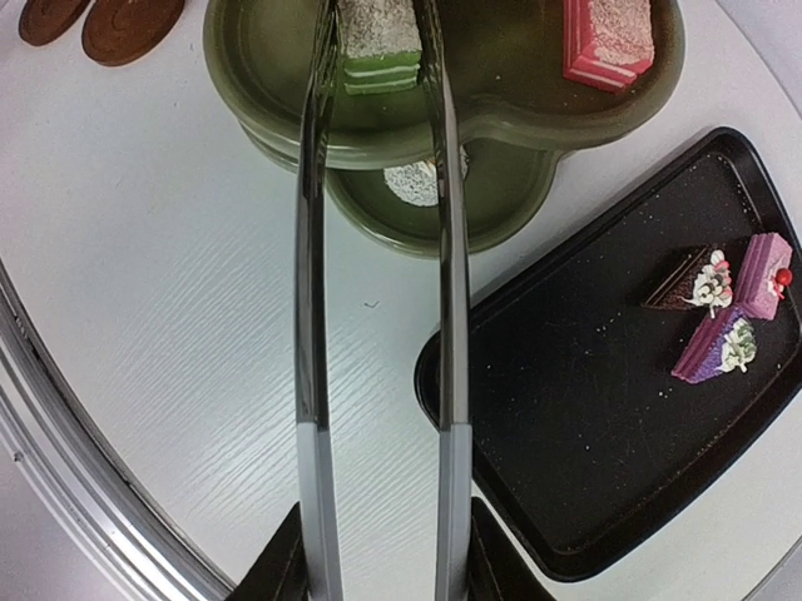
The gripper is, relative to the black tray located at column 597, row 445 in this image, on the left.
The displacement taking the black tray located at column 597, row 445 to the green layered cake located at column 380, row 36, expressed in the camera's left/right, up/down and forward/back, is 15.9 cm to the left, 19.7 cm up and 16.5 cm back.
